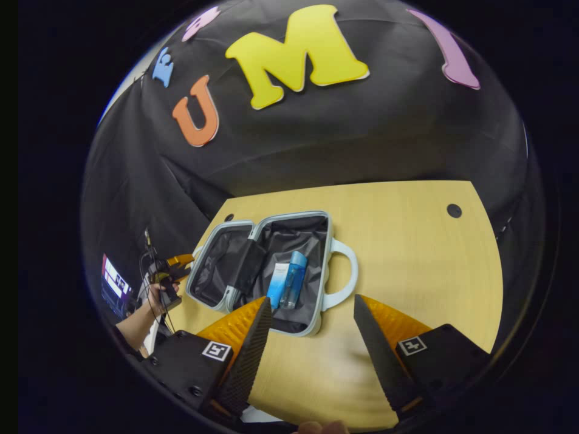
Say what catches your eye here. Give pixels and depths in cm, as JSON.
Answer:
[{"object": "open suitcase", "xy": [261, 269], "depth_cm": 52.8}, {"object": "bench", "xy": [407, 254], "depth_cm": 40.9}, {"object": "blue bottle", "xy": [293, 279], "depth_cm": 42.3}]

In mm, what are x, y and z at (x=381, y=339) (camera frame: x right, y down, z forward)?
(47, 71, 76)

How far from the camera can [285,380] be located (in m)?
0.292

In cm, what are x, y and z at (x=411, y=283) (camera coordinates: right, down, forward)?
(26.6, 16.1, 35.4)

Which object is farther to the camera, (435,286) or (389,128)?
(389,128)

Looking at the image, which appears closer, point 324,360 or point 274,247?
point 324,360

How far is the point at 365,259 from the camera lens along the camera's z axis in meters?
0.449

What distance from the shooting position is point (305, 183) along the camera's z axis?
75.1 cm

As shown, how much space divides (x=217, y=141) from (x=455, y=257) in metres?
0.855

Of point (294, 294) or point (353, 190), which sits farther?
point (353, 190)

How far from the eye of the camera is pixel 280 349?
1.173 feet

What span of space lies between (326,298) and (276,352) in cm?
19.3

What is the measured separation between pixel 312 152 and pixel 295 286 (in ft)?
1.564

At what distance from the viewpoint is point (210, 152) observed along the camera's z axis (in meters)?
0.719

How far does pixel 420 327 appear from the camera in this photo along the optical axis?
0.248ft

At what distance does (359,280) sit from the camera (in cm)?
41.7

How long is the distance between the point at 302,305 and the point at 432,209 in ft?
1.495

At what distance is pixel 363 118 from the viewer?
1.589 feet
